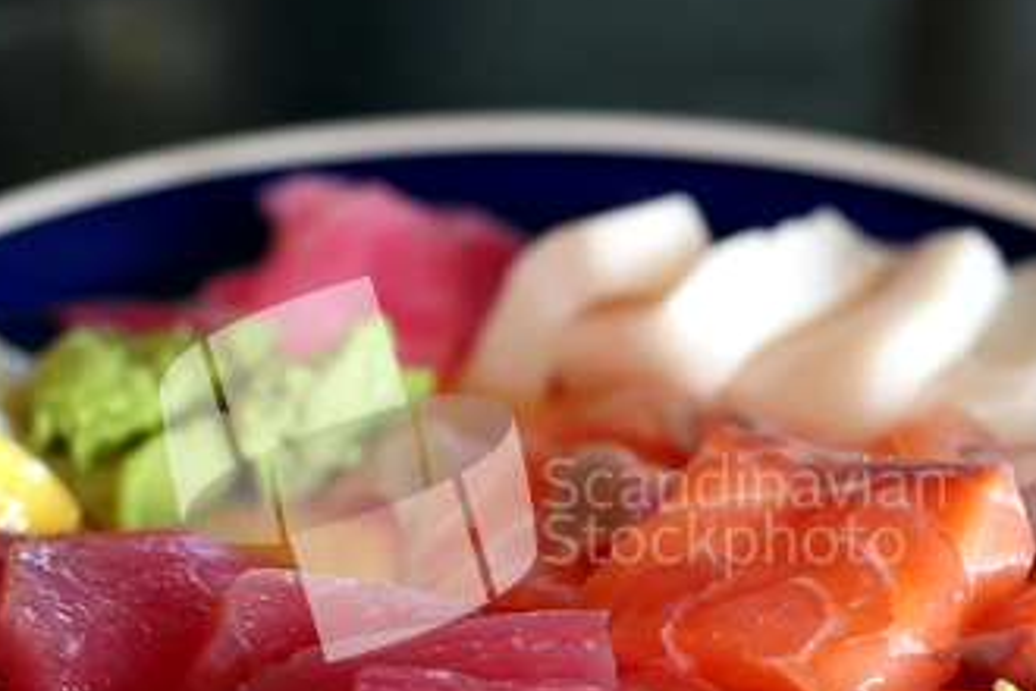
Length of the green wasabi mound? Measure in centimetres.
6.2 centimetres
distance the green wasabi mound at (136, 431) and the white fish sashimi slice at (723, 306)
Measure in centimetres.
9.8 centimetres
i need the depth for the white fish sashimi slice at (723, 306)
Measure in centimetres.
36.3 centimetres
